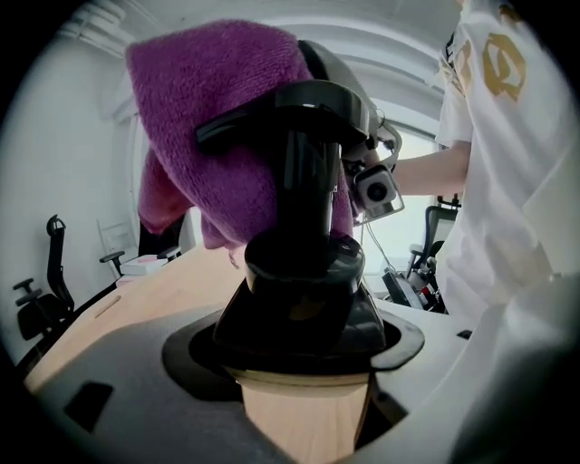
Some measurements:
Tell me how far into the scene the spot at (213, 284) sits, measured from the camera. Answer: Around 34.2 cm
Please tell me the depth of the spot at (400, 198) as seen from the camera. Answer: Around 11.3 cm
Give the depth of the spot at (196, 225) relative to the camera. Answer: Around 116.3 cm
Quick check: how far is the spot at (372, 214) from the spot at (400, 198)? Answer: Around 3.3 cm
